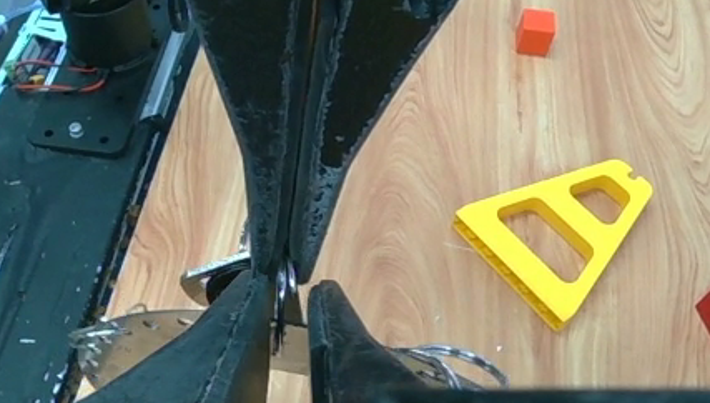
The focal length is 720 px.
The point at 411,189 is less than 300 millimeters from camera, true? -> No.
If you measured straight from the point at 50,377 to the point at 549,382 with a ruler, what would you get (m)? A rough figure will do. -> About 0.29 meters.
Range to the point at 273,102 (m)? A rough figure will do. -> About 0.11 meters.
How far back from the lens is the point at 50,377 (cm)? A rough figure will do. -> About 40 centimeters.
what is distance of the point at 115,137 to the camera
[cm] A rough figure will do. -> About 49 centimeters.
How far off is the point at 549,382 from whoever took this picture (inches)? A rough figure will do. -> About 17 inches.
